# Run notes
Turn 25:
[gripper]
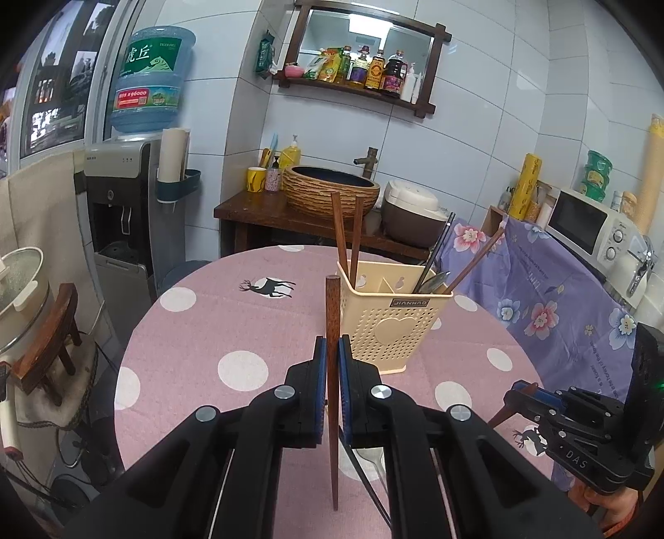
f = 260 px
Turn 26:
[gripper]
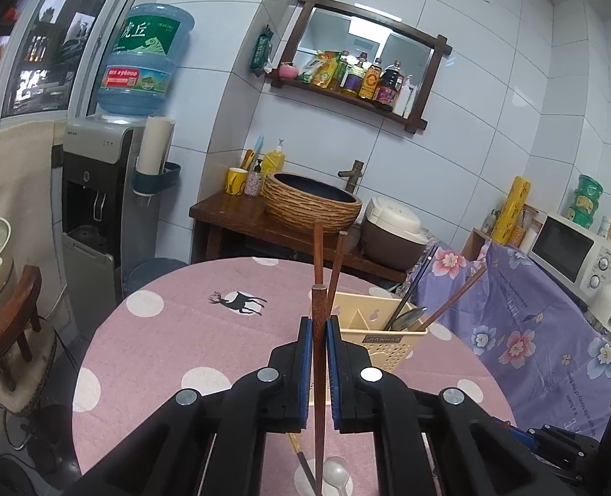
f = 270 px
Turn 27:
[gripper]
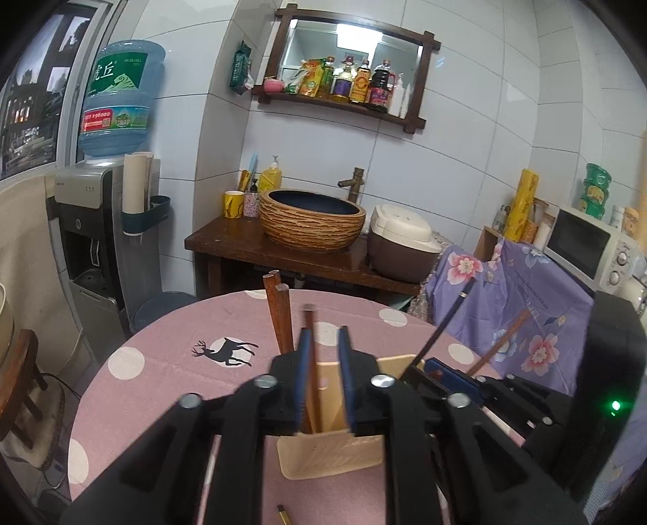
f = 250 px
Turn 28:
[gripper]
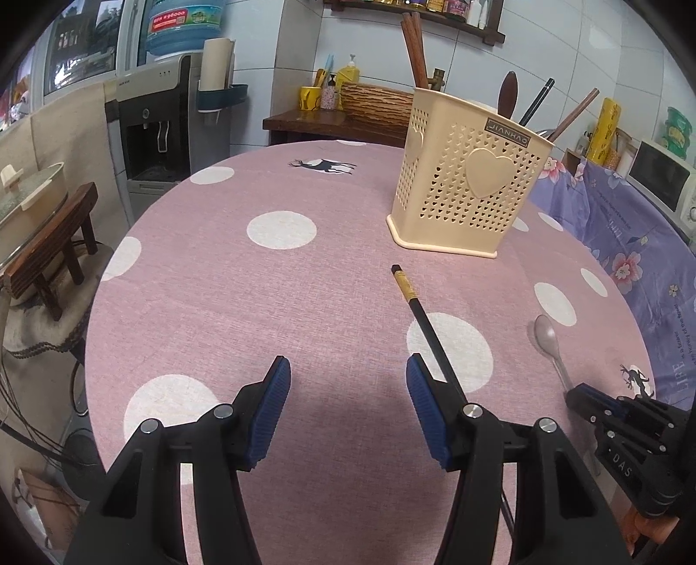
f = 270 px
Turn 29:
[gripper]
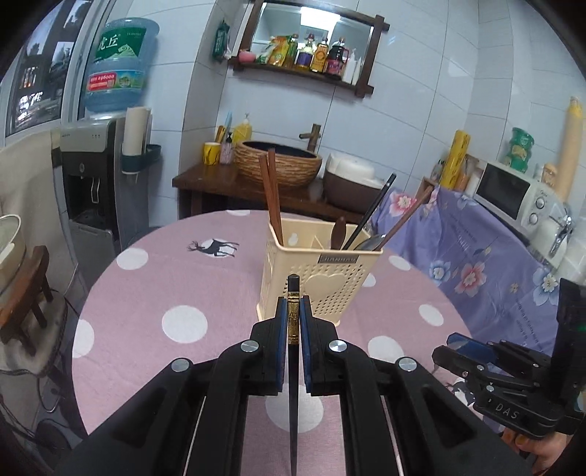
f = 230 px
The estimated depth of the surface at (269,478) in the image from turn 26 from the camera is 8.2 inches.
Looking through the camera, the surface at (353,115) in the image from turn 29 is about 41.8 inches away.
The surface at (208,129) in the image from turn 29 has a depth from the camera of 39.0 inches.
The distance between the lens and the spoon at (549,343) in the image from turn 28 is 7.7 inches.
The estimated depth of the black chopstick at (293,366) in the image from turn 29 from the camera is 4.3 inches.
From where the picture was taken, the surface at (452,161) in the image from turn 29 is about 37.7 inches away.
